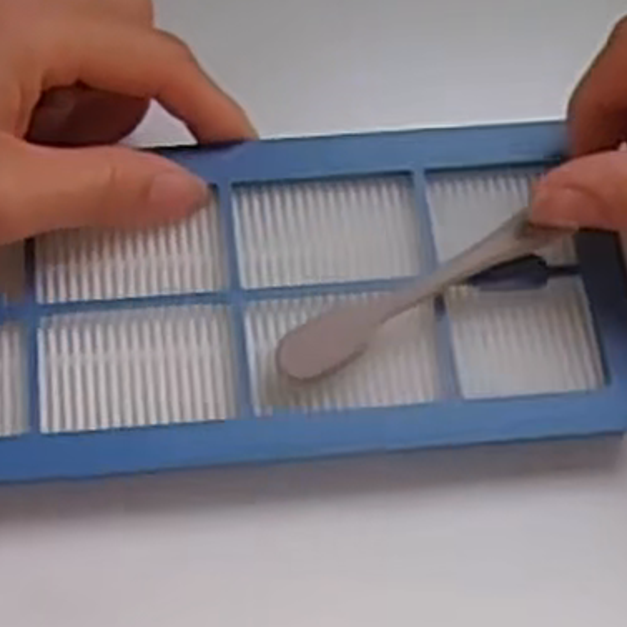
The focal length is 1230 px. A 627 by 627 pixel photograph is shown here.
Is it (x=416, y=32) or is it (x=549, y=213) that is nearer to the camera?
(x=549, y=213)

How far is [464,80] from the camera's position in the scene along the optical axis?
429mm

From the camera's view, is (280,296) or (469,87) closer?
(280,296)

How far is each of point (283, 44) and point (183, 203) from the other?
11.6 cm

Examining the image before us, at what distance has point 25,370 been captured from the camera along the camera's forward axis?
31.3 centimetres

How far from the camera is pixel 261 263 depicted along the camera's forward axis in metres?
0.33

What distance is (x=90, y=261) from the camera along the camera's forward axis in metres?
0.32

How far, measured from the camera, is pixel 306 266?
32.7 centimetres

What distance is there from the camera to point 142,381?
12.44 inches

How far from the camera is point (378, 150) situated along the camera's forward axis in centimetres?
34.0

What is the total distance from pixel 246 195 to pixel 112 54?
55 mm

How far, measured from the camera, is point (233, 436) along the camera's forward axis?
0.32 metres

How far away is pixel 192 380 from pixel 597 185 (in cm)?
11.2

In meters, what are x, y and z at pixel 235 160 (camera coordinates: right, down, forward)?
(-0.021, -0.042, 0.334)

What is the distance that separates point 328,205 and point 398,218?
0.02m

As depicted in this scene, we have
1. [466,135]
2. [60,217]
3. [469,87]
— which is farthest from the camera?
[469,87]

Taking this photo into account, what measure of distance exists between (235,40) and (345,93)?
0.139ft

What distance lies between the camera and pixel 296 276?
0.33 m

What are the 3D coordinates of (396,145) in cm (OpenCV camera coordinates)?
(2.3, -4.6, 34.0)

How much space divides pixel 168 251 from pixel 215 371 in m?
0.04

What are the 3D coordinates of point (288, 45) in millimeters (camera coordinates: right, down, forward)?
(-8, -92, 418)

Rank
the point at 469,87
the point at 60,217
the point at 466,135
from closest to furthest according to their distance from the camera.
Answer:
the point at 60,217
the point at 466,135
the point at 469,87
